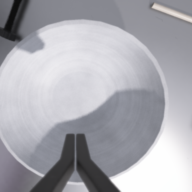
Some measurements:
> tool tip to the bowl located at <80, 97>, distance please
8 cm from the fingertips.
